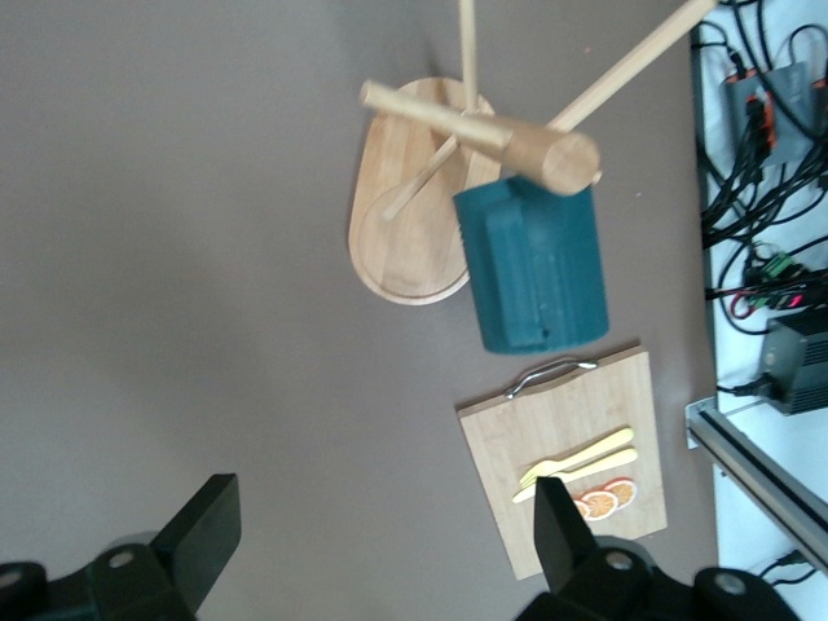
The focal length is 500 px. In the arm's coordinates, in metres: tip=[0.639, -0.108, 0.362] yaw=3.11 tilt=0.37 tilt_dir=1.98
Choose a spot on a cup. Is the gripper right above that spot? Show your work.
Cup: pixel (538, 265)
Going straight down, the gripper lands at: (345, 231)
Error right in the image: about 0.091 m
Error up in the image: about 0.042 m (measured parallel to the ground, though from here the point appears below the landing spot)
Image right, in the arm's axes = (cos(yaw), sin(yaw)) = (cos(3.11), sin(3.11)) = (-1.000, 0.032)
Image up, in the arm's axes = (-sin(yaw), cos(yaw)) = (-0.032, -1.000)
Move = error right * image right + error up * image up = 0.091 * (-1.000, 0.032) + 0.042 * (-0.032, -1.000) = (-0.092, -0.039) m
Target = tip + move = (0.639, -0.108) + (-0.092, -0.039) = (0.547, -0.147) m
Length of the move = sqrt((-0.092)^2 + (-0.039)^2) = 0.100 m
Lined up (within 0.02 m)? 0.100 >= 0.02, so no
